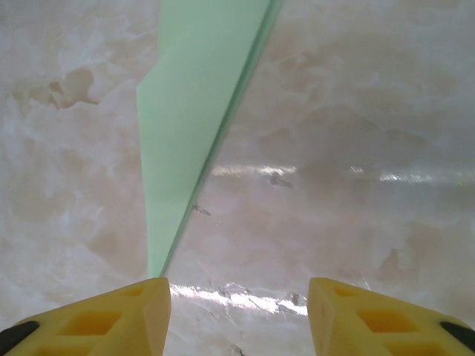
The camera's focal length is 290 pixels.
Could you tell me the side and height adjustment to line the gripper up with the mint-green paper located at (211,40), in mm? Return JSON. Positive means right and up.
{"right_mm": -16, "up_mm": 73}
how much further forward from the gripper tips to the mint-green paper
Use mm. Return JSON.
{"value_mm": 132}
